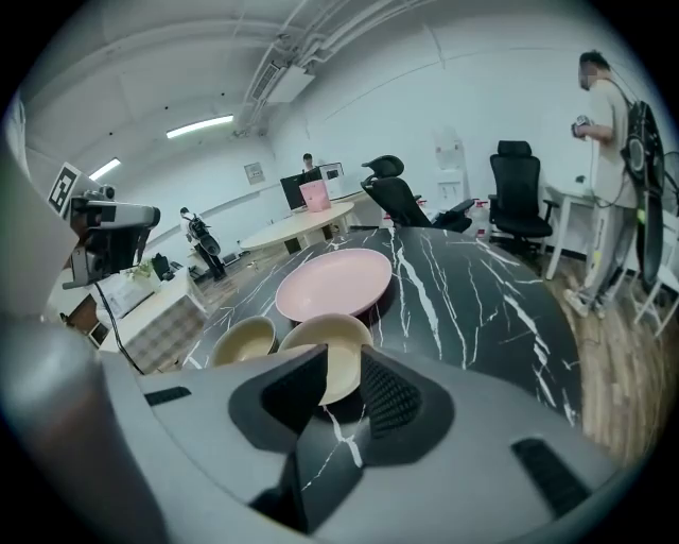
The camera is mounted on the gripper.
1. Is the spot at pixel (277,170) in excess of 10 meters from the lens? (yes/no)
No
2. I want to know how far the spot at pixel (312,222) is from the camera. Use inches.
Roughly 39.6 inches
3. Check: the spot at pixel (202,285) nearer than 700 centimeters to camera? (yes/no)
Yes
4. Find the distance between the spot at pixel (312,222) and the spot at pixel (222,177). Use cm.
Roughly 417.6 centimeters
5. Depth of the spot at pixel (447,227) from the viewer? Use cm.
Roughly 107.5 centimeters
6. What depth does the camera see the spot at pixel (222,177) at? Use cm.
Roughly 324.1 centimeters
